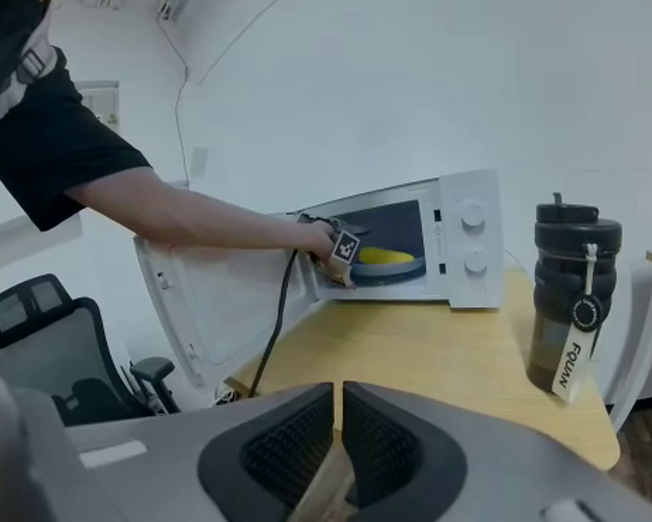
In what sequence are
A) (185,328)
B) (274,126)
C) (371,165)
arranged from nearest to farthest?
(185,328)
(371,165)
(274,126)

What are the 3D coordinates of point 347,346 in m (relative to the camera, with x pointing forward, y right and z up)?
(0.328, 0.035, -0.139)

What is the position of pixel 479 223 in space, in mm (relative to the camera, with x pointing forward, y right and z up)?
(292, 242, 64)

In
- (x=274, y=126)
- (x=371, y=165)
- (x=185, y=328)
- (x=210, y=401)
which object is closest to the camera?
(x=185, y=328)

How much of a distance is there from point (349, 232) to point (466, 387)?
295 mm

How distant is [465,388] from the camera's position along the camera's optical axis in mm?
181

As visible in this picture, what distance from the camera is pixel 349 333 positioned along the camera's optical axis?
1.212ft

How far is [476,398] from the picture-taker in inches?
6.44

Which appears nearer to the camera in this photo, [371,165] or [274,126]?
[371,165]

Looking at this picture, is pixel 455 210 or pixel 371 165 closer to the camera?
pixel 455 210

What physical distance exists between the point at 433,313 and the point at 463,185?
0.234 meters

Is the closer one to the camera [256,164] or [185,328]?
[185,328]

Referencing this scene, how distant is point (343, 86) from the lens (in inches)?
26.28

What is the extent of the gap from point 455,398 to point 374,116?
785mm

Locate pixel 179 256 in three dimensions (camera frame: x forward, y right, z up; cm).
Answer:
(27.4, -20.8, 1.0)

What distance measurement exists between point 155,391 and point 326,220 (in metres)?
0.721

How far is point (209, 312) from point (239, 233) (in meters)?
0.135

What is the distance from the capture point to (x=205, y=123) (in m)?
1.175

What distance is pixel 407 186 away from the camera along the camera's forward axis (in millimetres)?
379

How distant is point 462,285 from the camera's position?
336 mm

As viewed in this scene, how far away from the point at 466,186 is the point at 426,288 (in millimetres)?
204

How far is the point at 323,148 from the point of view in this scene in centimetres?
77.1

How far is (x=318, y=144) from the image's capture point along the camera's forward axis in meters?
0.781
